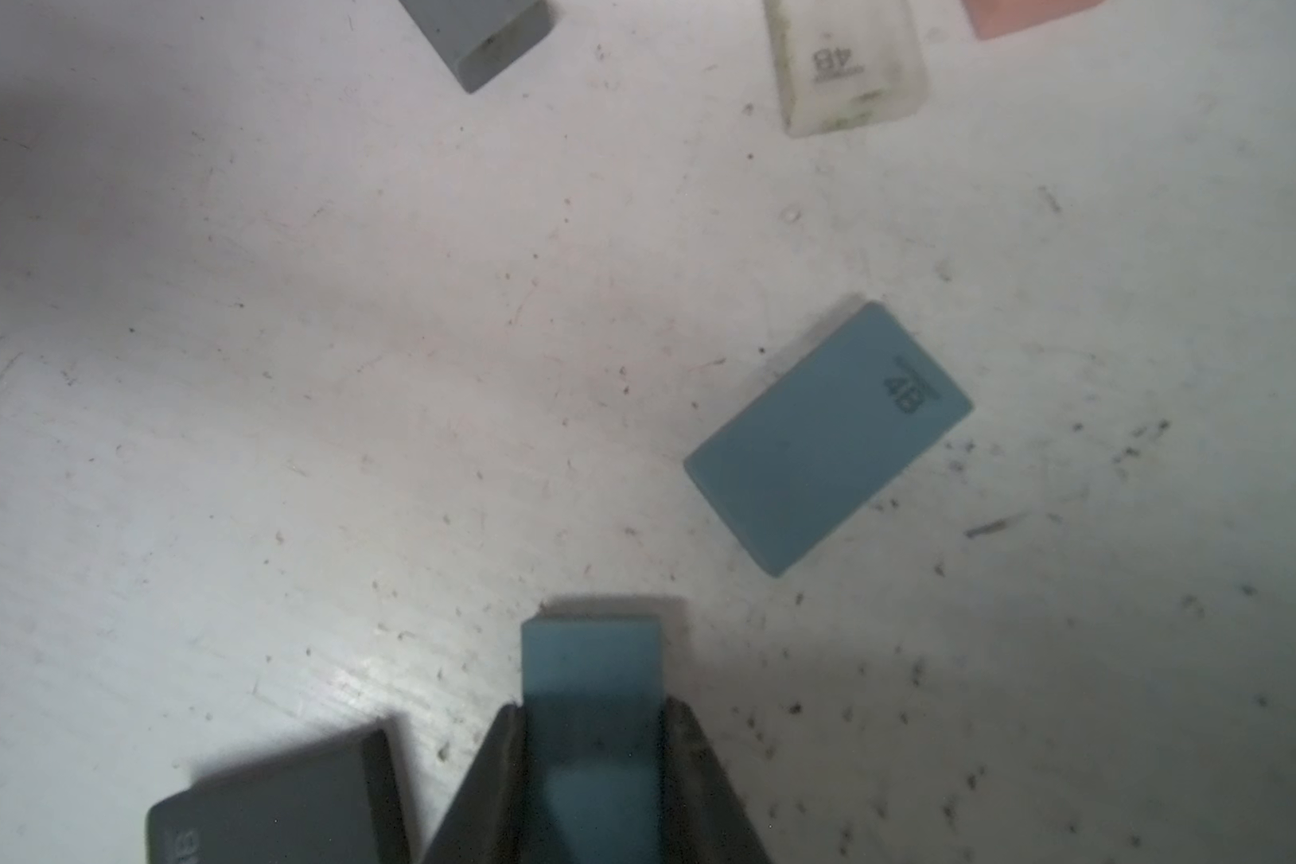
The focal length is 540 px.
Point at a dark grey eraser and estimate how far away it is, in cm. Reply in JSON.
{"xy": [477, 9], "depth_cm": 11.9}
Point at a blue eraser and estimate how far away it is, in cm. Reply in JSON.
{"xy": [795, 463], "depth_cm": 9.4}
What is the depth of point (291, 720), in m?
0.108
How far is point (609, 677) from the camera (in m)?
0.092
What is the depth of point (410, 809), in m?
0.102
